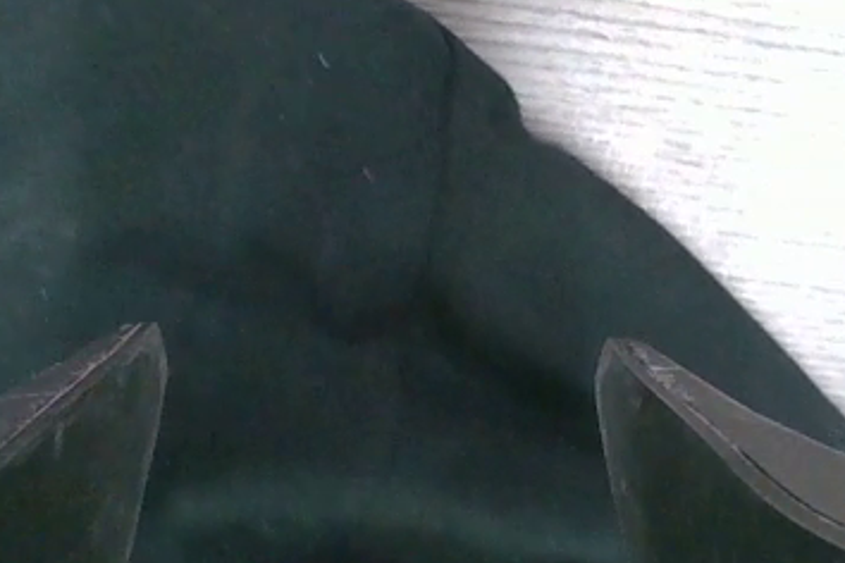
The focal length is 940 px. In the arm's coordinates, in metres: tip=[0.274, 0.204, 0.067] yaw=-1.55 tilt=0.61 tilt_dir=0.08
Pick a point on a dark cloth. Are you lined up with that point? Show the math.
Dark cloth: at (25, 53)
Where the gripper would land, going straight down: (387, 272)
Offset right in the picture: about -0.071 m
Offset up in the picture: about 0.044 m
Picture right, in the arm's axes = (cos(yaw), sin(yaw)) = (cos(-1.55), sin(-1.55)) = (0.021, -1.000)
Picture up, in the arm's axes = (-sin(yaw), cos(yaw)) = (1.000, 0.021)
Move = offset right * picture right + offset up * picture up = -0.071 * (0.021, -1.000) + 0.044 * (1.000, 0.021) = (0.043, 0.072) m
Goal = tip + move = (0.274, 0.204) + (0.043, 0.072) = (0.317, 0.276) m
Distance to move = sqrt(0.043^2 + 0.072^2) = 0.084 m
Lined up (within 0.02 m)? 0.084 >= 0.02, so no
